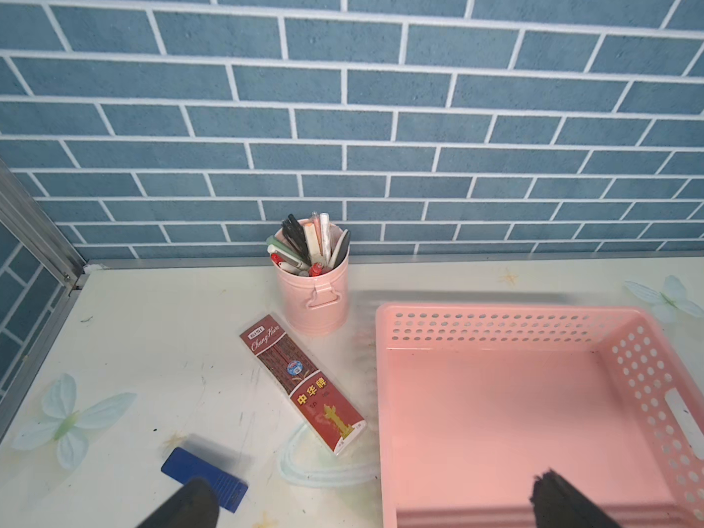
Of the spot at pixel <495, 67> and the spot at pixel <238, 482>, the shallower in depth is the spot at pixel <238, 482>.
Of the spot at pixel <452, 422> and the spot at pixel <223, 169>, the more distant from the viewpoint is the spot at pixel <223, 169>.
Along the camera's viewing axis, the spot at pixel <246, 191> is 49.1 centimetres out.
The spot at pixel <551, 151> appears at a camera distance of 44.3 centimetres.
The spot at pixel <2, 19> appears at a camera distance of 35.6 centimetres.
